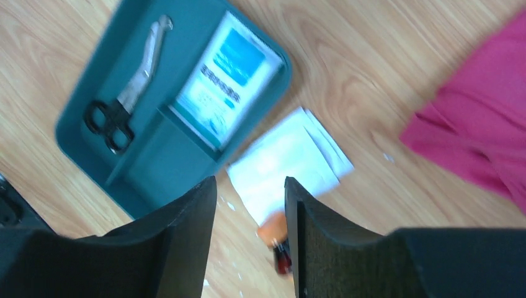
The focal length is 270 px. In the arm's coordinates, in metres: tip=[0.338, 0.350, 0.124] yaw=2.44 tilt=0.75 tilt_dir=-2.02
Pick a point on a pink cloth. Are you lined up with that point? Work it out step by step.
Pink cloth: pixel (466, 131)
Spot straight below the gripper: (278, 154)
Error right in the picture: about 0.130 m
Error up in the picture: about 0.026 m
Picture right, in the arm's axes = (cos(yaw), sin(yaw)) = (cos(2.44), sin(2.44)) = (-0.764, 0.645)
Picture up, in the arm's axes = (-sin(yaw), cos(yaw)) = (-0.645, -0.764)
Move = error right * picture right + error up * picture up = 0.130 * (-0.764, 0.645) + 0.026 * (-0.645, -0.764) = (-0.116, 0.064) m
Target = tip + move = (0.338, 0.350) + (-0.116, 0.064) = (0.222, 0.414) m
Distance to move = sqrt((-0.116)^2 + 0.064^2) = 0.132 m
Lined up (within 0.02 m)? 0.132 >= 0.02, so no
